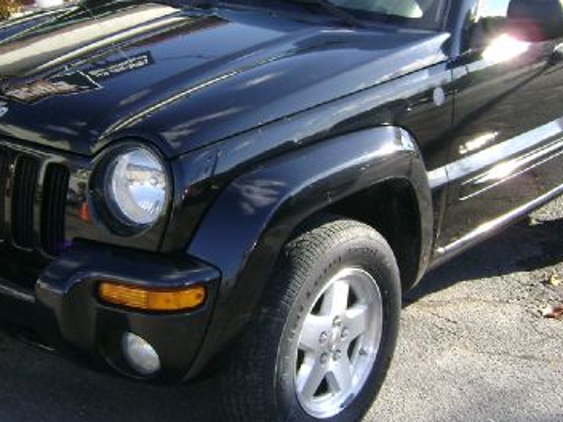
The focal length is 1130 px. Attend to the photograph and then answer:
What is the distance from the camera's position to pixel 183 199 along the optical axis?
329cm

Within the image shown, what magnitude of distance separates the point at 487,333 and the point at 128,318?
2177 millimetres

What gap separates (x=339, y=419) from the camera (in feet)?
12.7

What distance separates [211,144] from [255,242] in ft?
1.04

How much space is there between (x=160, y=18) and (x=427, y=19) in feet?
3.41

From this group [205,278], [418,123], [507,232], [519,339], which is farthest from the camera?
[507,232]

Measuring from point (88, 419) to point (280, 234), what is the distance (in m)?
1.15

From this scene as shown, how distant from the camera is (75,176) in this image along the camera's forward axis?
3.42m

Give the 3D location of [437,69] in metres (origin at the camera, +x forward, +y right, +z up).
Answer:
(4.16, 0.58, 0.53)

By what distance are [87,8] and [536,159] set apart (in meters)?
2.03

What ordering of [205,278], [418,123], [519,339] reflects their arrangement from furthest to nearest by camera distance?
[519,339] > [418,123] > [205,278]

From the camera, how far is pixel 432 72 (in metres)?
4.14

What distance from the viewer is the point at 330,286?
147 inches

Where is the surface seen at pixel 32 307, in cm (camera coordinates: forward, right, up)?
(341, -74, -29)

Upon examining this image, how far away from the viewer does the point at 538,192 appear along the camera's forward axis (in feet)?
16.6

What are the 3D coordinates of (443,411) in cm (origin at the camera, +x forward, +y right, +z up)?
(423, 61, -75)

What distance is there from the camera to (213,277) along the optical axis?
327 centimetres

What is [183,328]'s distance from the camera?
3274mm

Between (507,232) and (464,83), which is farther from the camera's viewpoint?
(507,232)

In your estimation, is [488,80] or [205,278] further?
[488,80]

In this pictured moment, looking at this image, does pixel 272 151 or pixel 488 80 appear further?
pixel 488 80

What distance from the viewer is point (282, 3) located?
449 centimetres

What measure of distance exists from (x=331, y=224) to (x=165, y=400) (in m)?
1.04
